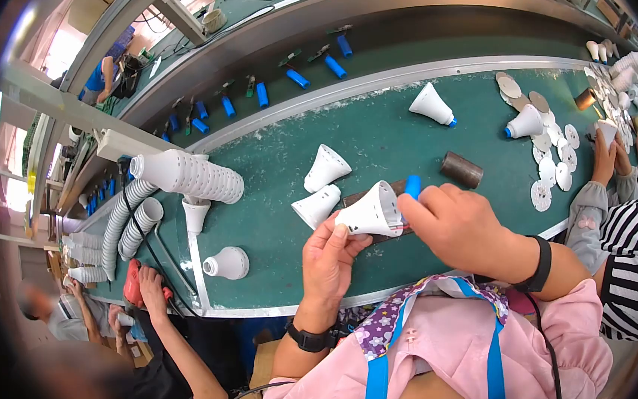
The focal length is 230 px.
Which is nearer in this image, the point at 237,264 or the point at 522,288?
the point at 522,288

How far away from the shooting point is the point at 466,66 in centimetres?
36.3

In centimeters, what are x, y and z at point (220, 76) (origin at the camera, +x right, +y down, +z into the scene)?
(-28.2, -34.1, 53.7)

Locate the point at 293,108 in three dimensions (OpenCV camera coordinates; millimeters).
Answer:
(-55, -190, 453)

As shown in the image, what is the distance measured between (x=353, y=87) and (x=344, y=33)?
183 mm

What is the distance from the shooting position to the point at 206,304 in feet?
1.465

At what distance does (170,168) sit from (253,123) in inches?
9.39

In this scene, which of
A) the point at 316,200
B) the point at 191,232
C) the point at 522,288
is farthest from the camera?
the point at 191,232

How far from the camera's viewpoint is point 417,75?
39.5 cm

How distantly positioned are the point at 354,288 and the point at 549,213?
42.0 cm

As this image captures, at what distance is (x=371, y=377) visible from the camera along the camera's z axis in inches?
6.37

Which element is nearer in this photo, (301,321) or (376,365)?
(376,365)

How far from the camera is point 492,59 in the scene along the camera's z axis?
1.130ft

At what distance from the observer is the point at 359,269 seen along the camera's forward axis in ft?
1.224

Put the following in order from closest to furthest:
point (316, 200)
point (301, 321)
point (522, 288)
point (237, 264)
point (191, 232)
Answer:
point (522, 288) < point (301, 321) < point (316, 200) < point (237, 264) < point (191, 232)

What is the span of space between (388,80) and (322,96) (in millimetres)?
142

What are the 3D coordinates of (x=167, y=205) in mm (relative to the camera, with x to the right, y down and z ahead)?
(-406, 19, 520)

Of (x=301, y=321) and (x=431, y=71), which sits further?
(x=431, y=71)

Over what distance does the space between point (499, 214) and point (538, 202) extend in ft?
0.337

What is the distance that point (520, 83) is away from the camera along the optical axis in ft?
1.042

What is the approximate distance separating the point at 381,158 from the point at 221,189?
11.53 inches

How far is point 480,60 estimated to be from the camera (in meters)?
0.353

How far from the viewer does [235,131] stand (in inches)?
18.96
